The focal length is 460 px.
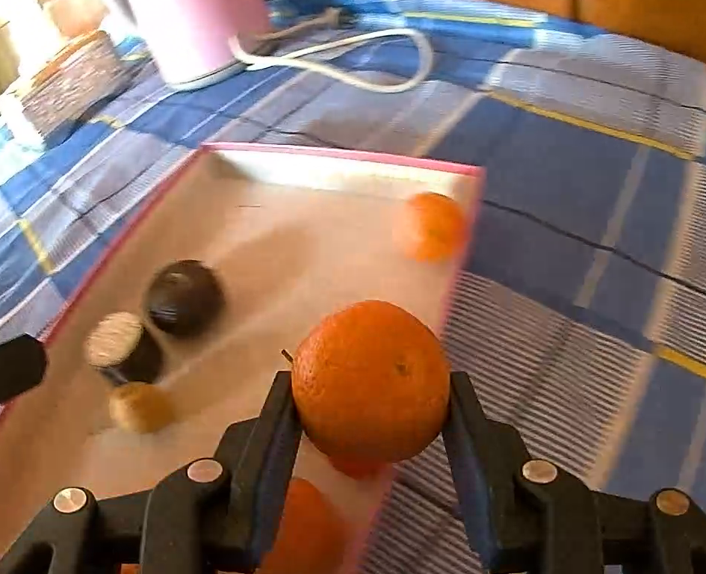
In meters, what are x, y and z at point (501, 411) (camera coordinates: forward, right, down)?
(0.176, 0.060, 0.051)

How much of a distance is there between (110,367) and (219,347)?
55 millimetres

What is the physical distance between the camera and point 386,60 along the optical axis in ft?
1.267

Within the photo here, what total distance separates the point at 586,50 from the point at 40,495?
51.5cm

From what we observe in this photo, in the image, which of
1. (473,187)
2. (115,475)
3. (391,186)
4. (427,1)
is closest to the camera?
(115,475)

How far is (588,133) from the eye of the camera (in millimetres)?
273

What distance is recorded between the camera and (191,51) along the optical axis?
419 mm

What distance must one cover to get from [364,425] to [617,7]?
43.3 centimetres

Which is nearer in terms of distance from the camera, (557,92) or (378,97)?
(557,92)

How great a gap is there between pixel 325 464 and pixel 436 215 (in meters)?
0.121

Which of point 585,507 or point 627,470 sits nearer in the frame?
point 585,507

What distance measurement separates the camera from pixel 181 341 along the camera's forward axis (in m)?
0.225

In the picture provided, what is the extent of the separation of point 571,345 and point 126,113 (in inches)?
20.07

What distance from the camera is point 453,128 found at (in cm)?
29.9

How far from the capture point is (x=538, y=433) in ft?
0.544

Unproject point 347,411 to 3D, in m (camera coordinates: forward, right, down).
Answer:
(0.103, -0.001, 0.029)

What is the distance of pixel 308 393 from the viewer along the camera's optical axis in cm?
10.7

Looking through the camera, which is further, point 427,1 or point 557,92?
point 427,1

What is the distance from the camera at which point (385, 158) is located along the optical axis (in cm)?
24.9

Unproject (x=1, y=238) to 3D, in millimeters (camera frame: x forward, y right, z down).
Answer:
(360, -354, -42)

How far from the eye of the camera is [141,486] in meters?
0.177

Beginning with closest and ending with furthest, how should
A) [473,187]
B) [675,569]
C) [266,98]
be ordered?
[675,569] < [473,187] < [266,98]

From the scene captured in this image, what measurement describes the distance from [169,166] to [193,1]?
19.3 centimetres
